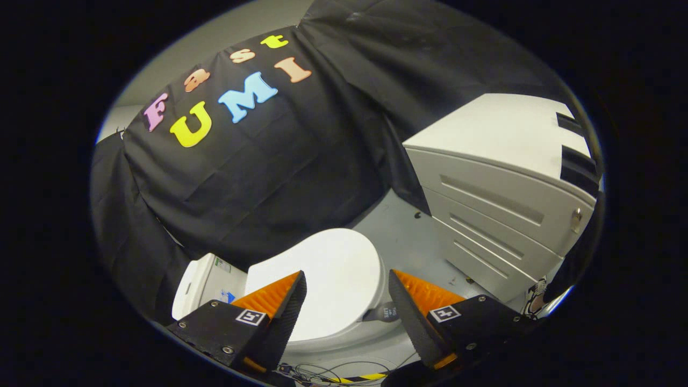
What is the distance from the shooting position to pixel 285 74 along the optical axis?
813mm

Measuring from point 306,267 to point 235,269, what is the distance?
12.08 inches

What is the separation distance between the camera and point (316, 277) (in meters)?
0.347

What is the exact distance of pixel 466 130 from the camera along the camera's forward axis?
0.855 ft

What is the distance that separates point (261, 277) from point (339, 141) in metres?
0.977

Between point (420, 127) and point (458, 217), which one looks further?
point (420, 127)

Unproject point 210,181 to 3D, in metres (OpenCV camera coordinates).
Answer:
(-0.880, -0.140, 0.864)

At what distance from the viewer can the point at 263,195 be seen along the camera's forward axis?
3.337ft

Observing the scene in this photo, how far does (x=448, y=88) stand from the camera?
46.5cm

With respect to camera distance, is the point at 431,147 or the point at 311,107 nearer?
the point at 431,147

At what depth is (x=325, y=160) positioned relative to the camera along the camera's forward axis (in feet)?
3.573

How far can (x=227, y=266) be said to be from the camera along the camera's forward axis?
1.451 ft

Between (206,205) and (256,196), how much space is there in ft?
1.228

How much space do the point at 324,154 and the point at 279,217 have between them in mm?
554

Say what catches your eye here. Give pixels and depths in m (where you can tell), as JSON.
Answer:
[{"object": "light grey floor", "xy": [400, 236], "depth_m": 0.890}, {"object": "yellow-and-black striped tape strip", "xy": [360, 378]}, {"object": "pale grey metal drawer cabinet", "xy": [500, 193], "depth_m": 0.190}]

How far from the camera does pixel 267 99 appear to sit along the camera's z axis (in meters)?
0.846

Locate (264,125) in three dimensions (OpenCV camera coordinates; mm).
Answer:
(-522, -527, 899)

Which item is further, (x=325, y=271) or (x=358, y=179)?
(x=358, y=179)
